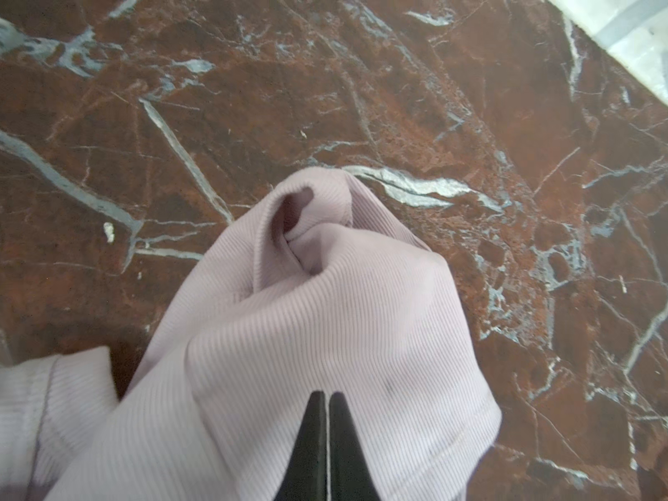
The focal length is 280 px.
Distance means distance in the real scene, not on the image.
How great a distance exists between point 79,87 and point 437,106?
0.195 meters

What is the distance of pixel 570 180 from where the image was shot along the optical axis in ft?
0.667

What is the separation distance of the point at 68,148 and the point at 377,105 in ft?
0.527

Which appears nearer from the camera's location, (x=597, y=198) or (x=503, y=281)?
(x=503, y=281)

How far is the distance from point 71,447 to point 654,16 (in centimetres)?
44.6

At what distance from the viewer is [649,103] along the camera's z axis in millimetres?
233

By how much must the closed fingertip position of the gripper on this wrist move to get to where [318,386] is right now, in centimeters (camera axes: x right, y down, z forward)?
(-0.4, -0.3, 1.0)

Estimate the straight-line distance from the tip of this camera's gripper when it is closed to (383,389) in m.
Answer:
0.031

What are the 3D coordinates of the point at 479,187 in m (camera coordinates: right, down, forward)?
(0.094, -0.038, 0.183)

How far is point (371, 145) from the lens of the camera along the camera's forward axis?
0.549ft

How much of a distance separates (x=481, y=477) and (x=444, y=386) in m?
0.084

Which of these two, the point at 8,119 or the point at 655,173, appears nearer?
the point at 8,119

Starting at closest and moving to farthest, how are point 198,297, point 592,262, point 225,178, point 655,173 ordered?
point 198,297 < point 225,178 < point 592,262 < point 655,173

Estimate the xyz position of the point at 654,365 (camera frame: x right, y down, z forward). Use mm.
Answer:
(231, 78, 204)

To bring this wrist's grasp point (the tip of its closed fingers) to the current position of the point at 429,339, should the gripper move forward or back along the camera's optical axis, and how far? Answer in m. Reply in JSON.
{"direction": "forward", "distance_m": 0.033}

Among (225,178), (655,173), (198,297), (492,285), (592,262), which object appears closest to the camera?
(198,297)

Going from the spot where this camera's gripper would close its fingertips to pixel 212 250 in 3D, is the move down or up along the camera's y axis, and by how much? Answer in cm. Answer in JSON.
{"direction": "up", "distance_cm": 5.1}

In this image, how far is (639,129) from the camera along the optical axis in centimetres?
22.6

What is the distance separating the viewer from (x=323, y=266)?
0.117 meters

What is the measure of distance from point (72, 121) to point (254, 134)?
0.083 m

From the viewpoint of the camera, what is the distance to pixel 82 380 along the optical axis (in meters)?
0.106

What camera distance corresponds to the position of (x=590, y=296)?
0.197 metres

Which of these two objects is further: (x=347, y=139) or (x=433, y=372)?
(x=347, y=139)

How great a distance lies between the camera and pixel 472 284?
0.175 metres

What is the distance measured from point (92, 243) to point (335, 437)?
0.438ft

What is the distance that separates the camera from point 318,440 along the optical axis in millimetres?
71

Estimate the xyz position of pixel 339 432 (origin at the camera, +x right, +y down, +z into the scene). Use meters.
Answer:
(0.001, 0.045, 0.074)
